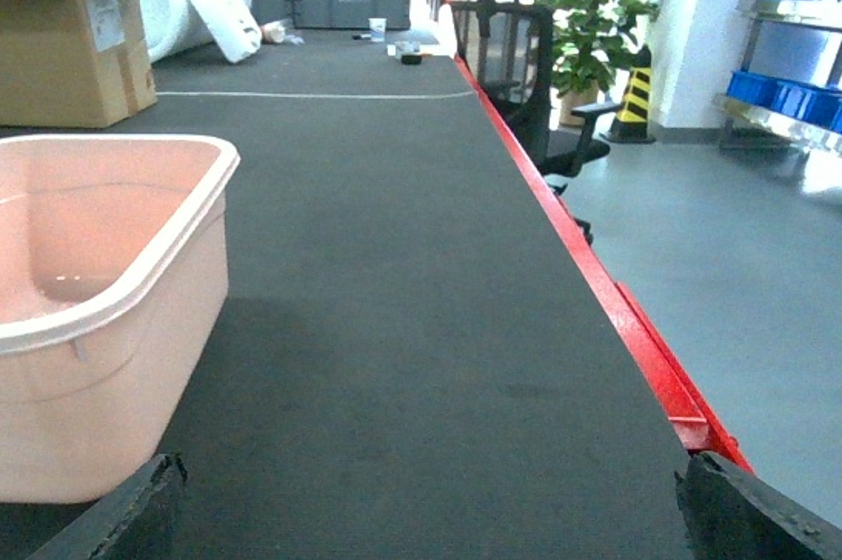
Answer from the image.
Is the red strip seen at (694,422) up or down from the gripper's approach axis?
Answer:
down
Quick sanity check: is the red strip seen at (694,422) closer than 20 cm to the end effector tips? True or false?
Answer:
false
